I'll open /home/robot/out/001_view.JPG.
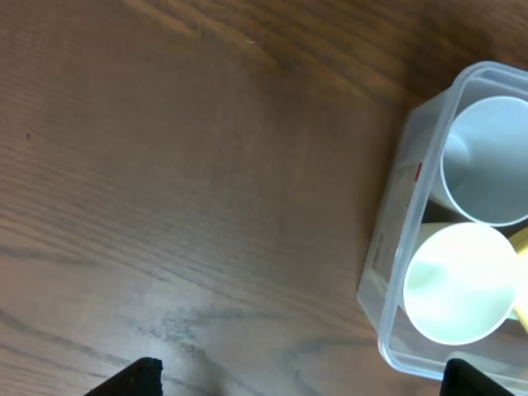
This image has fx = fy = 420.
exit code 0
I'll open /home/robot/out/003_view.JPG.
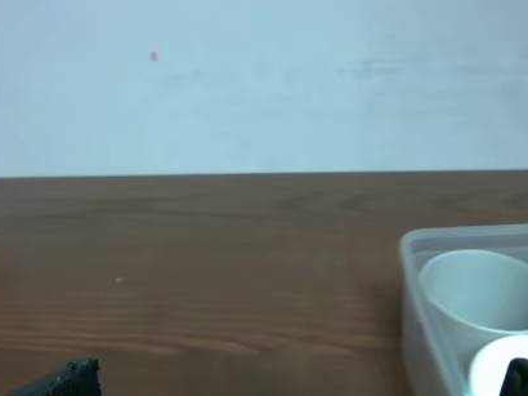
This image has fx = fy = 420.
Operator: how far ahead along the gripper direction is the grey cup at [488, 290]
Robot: 16.6 cm
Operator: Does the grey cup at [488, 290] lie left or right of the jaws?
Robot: right
